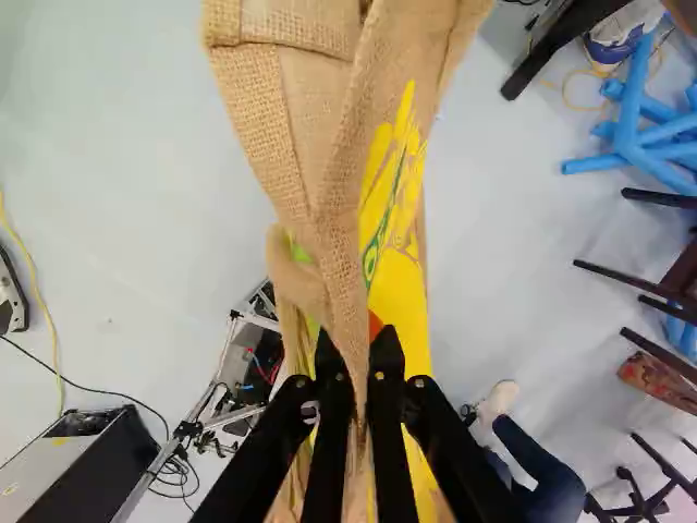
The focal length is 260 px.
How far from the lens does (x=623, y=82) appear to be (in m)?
0.96

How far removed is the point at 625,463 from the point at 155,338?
9.897ft

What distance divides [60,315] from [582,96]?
2624 millimetres

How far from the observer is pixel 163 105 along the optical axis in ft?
3.41

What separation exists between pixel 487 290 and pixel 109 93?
185.8 cm

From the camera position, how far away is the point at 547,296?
1.29 metres

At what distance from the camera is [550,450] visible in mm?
1608

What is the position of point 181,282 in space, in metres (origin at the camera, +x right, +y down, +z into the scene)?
(-0.867, 0.050, 1.267)

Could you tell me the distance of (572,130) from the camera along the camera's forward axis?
1.05 metres

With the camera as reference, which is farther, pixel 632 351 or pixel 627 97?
pixel 632 351

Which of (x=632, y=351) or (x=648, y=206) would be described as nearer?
(x=648, y=206)

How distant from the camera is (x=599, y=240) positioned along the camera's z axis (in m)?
1.20

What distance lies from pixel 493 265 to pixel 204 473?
7.038 feet

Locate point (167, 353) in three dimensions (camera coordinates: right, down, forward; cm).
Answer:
(-102.4, 43.2, 138.1)

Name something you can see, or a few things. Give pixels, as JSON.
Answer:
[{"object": "bag", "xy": [342, 262]}]

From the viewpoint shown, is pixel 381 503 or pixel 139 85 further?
pixel 139 85

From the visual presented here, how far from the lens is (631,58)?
3.031 feet

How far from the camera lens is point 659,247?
1.21m
